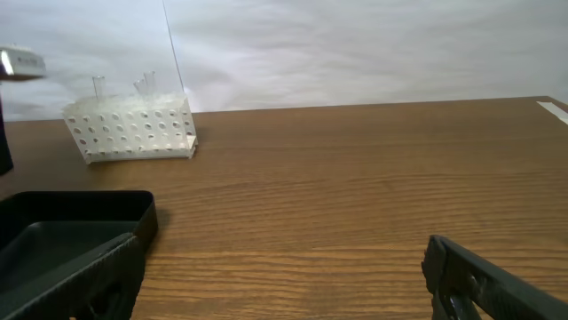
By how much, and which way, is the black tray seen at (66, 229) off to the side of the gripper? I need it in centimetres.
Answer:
Left by 26.5 cm.
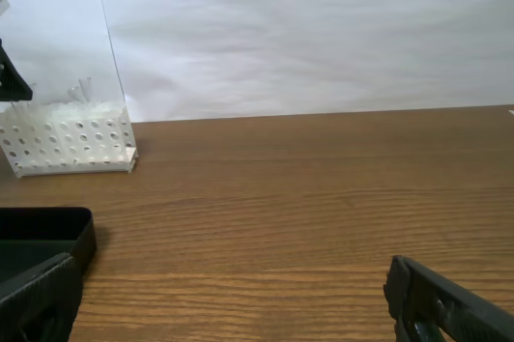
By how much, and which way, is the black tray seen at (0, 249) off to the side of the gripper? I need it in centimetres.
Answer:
Left by 26.1 cm.
